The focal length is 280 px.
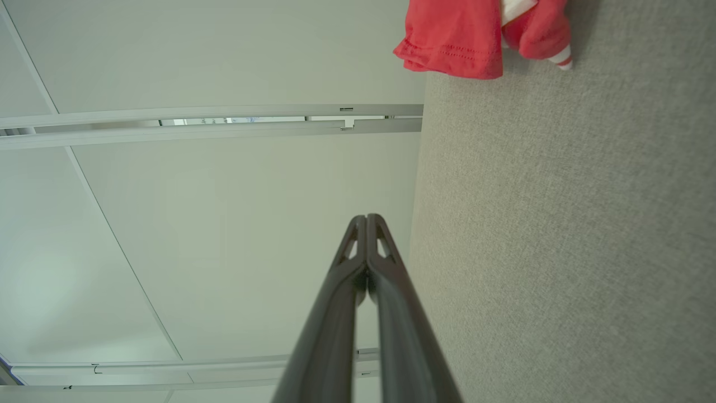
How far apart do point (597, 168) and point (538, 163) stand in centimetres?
3.9

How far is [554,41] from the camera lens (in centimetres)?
13.7

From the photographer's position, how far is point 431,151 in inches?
15.01

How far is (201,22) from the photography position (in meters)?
0.623

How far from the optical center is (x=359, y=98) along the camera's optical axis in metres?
0.722

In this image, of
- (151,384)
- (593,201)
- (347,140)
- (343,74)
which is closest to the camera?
(593,201)

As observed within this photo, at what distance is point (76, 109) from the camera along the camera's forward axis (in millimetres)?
696

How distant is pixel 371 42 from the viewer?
0.661 metres

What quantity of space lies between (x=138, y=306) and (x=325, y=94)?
107.1 centimetres

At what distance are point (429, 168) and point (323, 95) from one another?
43.7 cm

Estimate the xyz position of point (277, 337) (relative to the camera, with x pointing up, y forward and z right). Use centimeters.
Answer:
(-57.1, 114.3, -32.7)

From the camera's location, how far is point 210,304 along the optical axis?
41.17 inches

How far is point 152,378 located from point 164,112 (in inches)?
50.89

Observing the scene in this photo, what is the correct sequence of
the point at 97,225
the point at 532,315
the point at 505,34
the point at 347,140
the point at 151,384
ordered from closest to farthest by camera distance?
1. the point at 505,34
2. the point at 532,315
3. the point at 347,140
4. the point at 97,225
5. the point at 151,384

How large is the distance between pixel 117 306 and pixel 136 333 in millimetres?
162

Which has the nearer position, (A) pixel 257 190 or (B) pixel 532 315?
(B) pixel 532 315

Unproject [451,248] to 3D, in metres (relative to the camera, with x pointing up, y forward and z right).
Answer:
(-0.056, 0.318, 0.111)

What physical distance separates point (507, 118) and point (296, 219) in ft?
2.476

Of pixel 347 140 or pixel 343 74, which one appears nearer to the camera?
pixel 343 74

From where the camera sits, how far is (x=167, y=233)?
0.889 metres

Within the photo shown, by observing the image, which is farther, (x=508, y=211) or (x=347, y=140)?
(x=347, y=140)

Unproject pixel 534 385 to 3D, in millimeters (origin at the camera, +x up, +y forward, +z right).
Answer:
(-136, 195, 131)

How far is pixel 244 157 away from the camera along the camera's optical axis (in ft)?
2.565
